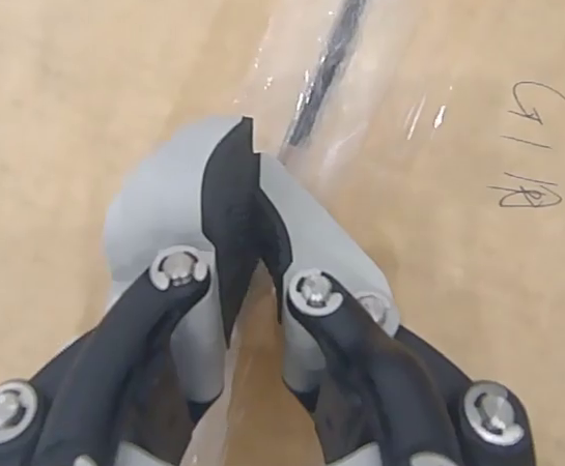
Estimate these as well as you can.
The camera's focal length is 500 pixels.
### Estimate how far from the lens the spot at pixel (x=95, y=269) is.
Estimated at 14.0 centimetres.

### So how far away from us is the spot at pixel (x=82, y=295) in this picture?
Approximately 14.0 centimetres.

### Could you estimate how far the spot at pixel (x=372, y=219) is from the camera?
It's about 13.6 centimetres away.

